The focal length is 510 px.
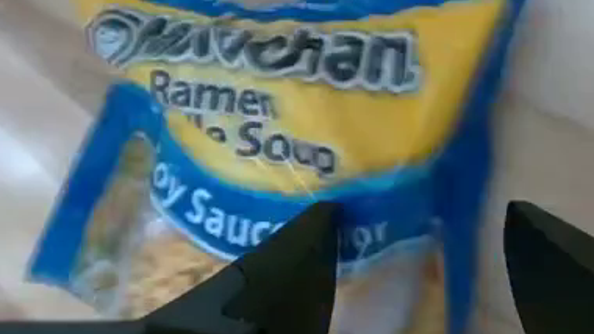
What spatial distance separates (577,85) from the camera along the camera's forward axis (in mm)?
108

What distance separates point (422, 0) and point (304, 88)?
1.29 inches

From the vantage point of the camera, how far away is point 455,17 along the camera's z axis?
10.2 centimetres

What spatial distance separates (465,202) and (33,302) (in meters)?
0.277

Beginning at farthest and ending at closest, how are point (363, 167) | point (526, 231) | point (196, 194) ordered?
point (196, 194) > point (363, 167) > point (526, 231)

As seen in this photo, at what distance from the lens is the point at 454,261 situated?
0.125 metres

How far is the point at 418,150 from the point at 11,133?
0.896 feet

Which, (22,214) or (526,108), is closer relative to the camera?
(526,108)

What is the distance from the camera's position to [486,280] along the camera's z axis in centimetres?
13.1

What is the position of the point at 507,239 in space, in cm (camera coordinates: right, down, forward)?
(4.2, 1.5, 9.8)

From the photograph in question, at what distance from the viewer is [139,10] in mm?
142

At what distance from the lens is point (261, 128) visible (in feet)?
0.391

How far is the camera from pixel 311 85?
112 mm

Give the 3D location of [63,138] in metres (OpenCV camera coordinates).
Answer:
(-0.115, -0.015, 0.269)

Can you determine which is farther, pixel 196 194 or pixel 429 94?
pixel 196 194

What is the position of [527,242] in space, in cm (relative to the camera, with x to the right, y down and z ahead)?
(4.1, 1.4, 8.6)

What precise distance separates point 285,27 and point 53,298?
243mm

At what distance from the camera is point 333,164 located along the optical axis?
4.33 inches

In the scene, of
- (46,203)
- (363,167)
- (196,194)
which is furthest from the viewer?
(46,203)

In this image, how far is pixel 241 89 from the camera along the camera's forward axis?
0.122m

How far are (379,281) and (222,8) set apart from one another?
78mm

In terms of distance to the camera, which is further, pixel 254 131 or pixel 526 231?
pixel 254 131

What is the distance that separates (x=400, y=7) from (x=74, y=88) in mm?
197
